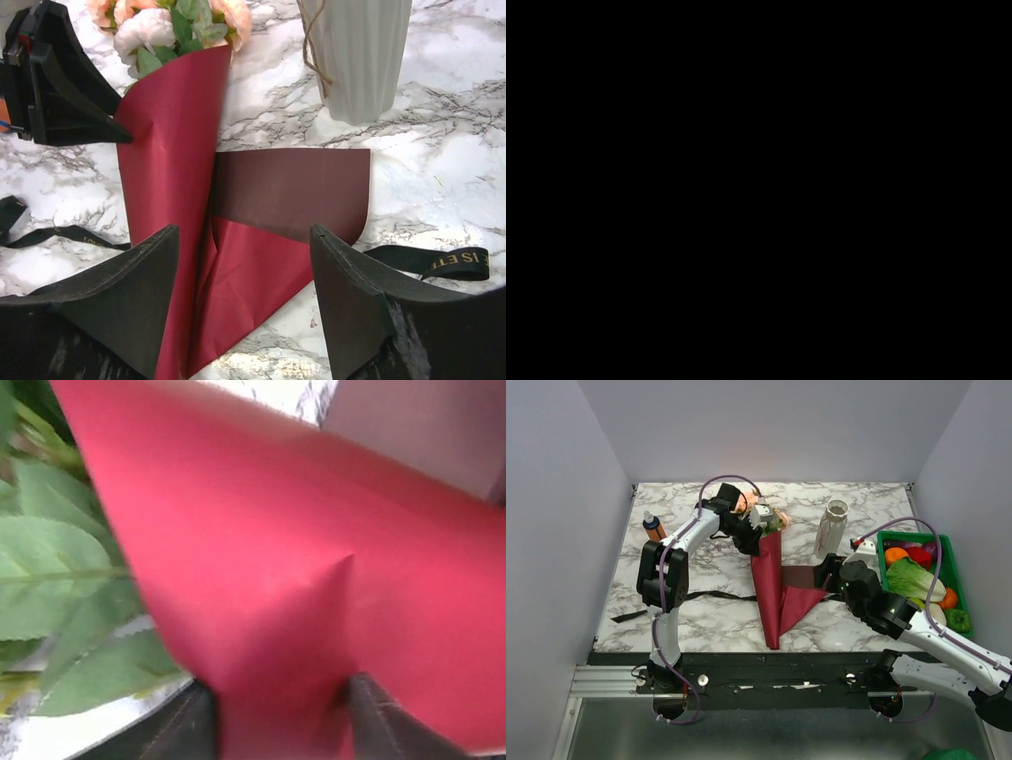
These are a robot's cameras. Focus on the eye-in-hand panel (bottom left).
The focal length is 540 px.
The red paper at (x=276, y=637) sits 138 millimetres from the camera.
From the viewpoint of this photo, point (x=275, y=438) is 156 millimetres away.
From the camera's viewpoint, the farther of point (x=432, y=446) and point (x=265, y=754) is point (x=432, y=446).
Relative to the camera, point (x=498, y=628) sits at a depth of 159 millimetres.
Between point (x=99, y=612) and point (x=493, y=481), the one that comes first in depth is point (x=99, y=612).
